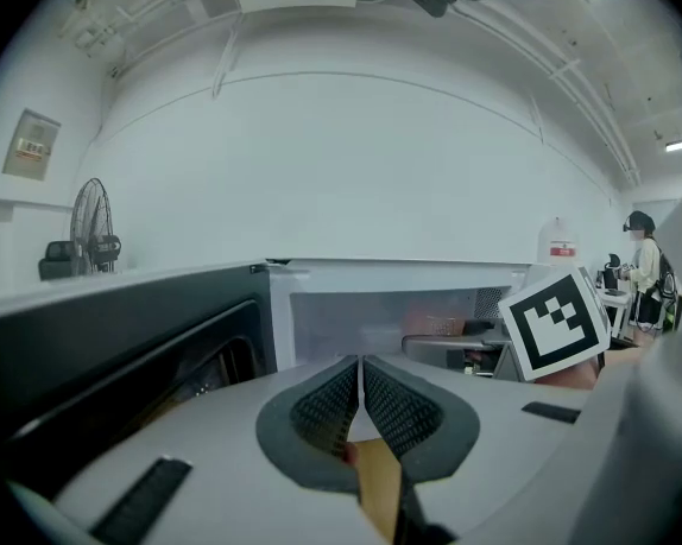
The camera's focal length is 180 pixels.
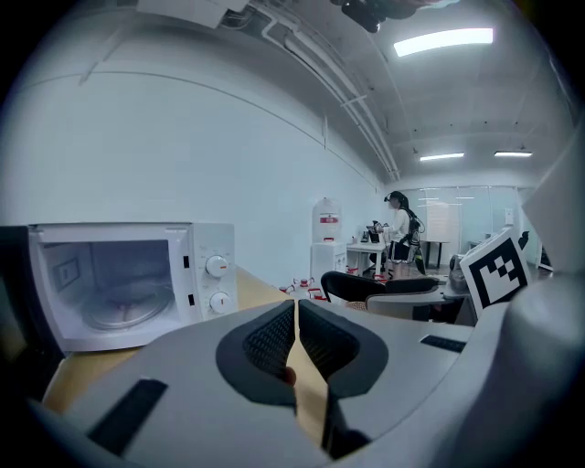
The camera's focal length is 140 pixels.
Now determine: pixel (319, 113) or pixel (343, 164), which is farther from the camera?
Pixel (343, 164).
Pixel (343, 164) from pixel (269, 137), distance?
1.443 m.
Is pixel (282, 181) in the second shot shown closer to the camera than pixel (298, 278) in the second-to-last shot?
No.
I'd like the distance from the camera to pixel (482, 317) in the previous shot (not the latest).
0.227 m.
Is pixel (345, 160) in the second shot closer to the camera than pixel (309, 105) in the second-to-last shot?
No.
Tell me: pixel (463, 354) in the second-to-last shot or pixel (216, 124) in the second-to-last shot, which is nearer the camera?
Pixel (463, 354) in the second-to-last shot.
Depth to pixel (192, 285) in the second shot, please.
0.225 m.
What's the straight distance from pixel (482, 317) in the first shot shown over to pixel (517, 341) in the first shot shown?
0.148 m.
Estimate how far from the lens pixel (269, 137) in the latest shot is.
1.084 m.
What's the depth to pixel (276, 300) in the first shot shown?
0.151 m.
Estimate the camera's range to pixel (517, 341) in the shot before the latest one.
0.102 m.
